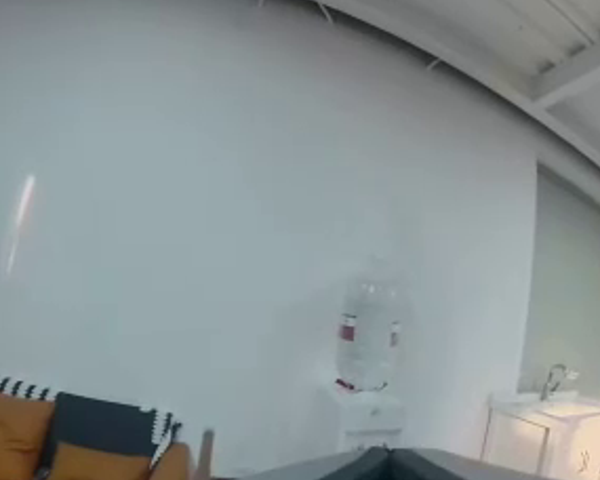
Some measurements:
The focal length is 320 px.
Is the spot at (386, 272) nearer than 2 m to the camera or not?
yes
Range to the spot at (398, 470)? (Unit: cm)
8.3
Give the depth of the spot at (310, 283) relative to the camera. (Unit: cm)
141.7
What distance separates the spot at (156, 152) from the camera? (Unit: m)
1.407
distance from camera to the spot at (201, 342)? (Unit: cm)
128.9
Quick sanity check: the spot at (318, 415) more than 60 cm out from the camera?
yes
